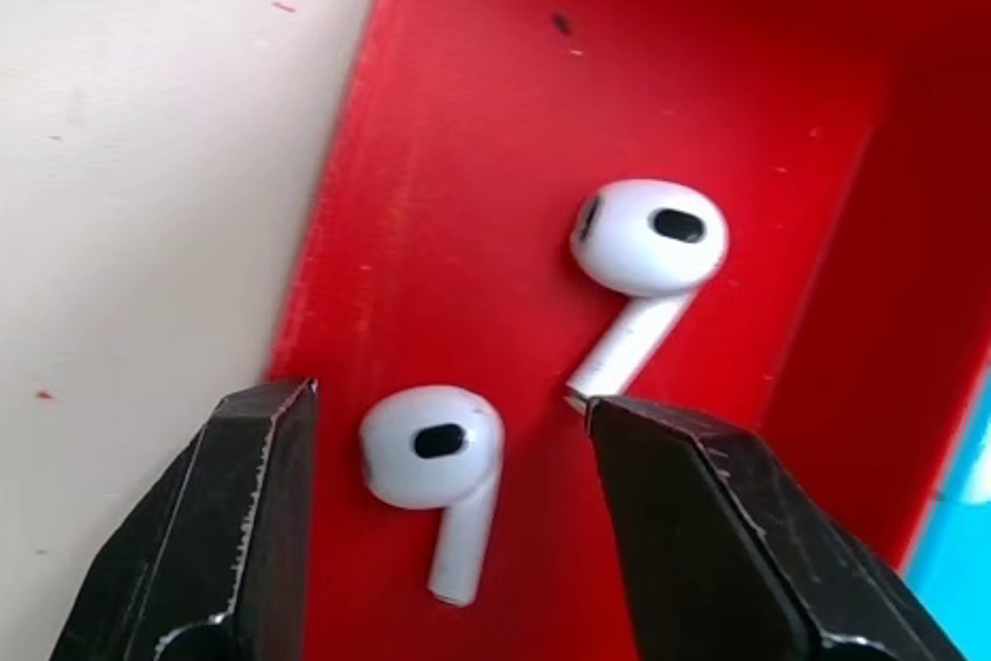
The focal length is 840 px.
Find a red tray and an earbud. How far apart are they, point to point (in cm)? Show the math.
Red tray: pixel (793, 131), depth ≈ 11.0 cm
Earbud: pixel (437, 457), depth ≈ 9.7 cm
Difference in the image plane ≈ 6.3 cm
Depth difference = 11.0 − 9.7 = 1.3 cm
Total distance = √(difference in the image plane² + depth difference²) = √(6.3² + 1.3²) = 6.4 cm
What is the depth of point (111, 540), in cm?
7.0
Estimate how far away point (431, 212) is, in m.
0.103
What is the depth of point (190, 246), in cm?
10.2
